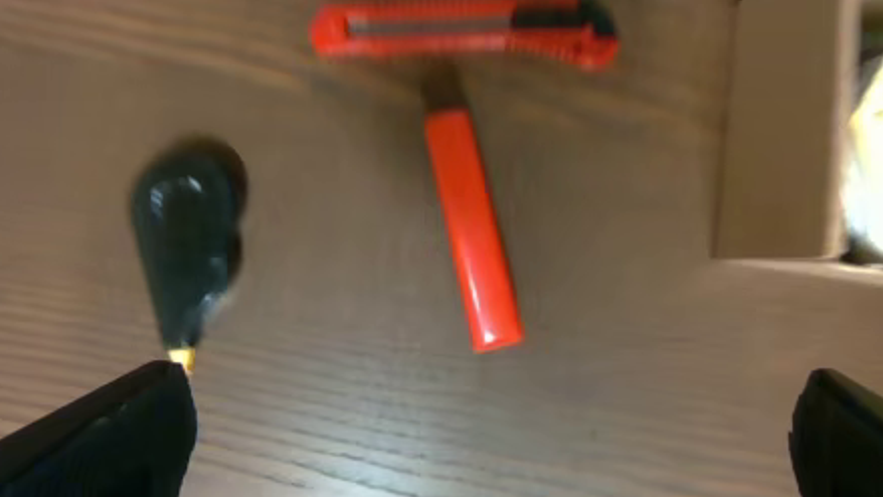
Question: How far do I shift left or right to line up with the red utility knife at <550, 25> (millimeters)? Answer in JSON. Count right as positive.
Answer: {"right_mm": 29}

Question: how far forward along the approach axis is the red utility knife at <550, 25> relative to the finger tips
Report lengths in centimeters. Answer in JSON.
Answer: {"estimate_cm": 25}

